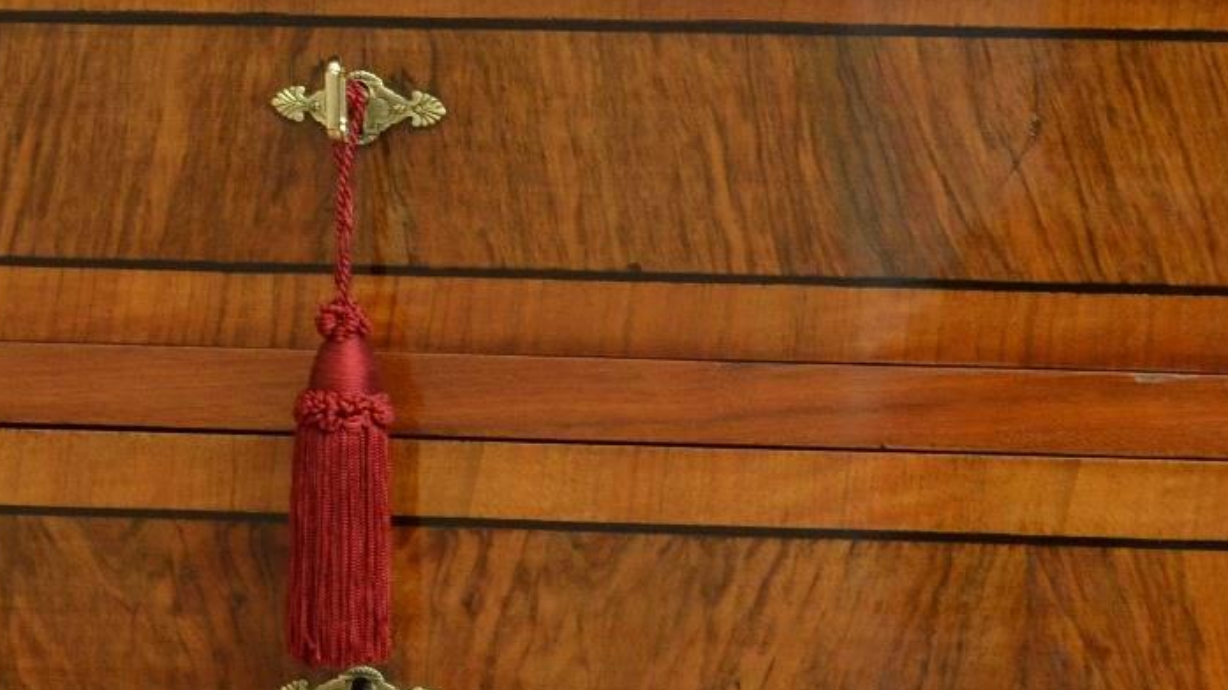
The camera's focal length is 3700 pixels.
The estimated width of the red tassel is 2.9 centimetres.
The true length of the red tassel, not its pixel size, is 18.5 centimetres.
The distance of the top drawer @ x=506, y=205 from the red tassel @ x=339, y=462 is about 10.3 centimetres.
